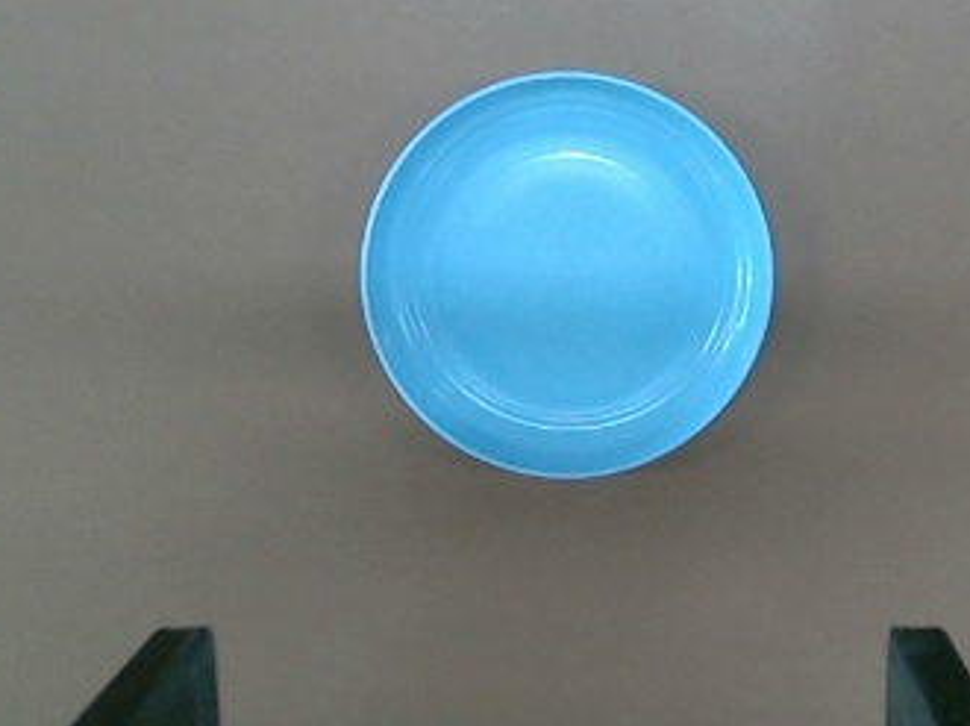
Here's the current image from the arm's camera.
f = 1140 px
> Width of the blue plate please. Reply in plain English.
Just about 195mm.
